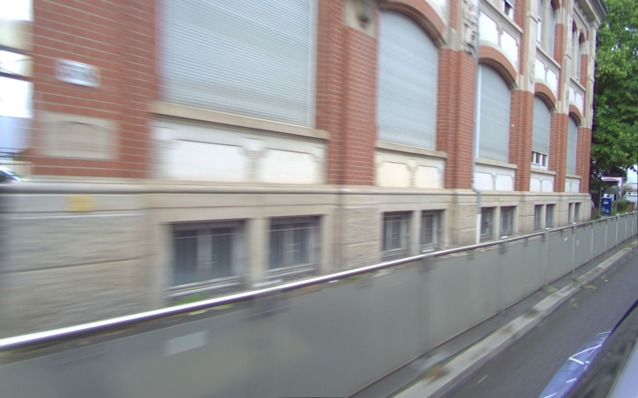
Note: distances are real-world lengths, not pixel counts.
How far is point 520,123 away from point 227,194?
405 inches

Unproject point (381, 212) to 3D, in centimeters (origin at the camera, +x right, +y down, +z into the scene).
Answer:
(122, 29, 600)

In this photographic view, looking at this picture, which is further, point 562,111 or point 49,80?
point 562,111

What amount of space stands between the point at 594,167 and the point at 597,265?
15.9 meters

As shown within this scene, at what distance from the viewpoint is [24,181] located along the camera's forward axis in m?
2.76

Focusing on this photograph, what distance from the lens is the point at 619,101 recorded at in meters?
18.0

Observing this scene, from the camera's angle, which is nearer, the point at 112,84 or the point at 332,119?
the point at 112,84

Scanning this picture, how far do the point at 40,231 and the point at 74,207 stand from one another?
1.02ft

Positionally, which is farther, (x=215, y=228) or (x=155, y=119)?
(x=215, y=228)

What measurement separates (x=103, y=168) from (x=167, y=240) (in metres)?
1.04

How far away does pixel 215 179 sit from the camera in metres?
4.11

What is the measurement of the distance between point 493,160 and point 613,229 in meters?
3.62

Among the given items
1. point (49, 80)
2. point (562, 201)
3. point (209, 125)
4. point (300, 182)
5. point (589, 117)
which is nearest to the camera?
point (49, 80)

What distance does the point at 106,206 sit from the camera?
3100mm

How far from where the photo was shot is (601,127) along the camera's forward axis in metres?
17.3

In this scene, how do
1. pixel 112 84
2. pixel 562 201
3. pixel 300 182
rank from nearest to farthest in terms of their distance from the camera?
pixel 112 84 < pixel 300 182 < pixel 562 201

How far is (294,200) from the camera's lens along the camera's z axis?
4712 mm

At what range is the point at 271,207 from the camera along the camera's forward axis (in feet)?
14.7

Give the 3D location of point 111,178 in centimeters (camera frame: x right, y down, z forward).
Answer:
(-198, -16, 321)

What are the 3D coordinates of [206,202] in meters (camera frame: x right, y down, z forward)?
(-1.27, 0.08, 3.87)

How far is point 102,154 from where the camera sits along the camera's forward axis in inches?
125

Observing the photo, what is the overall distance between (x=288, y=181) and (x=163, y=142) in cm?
180

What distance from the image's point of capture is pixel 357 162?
551cm
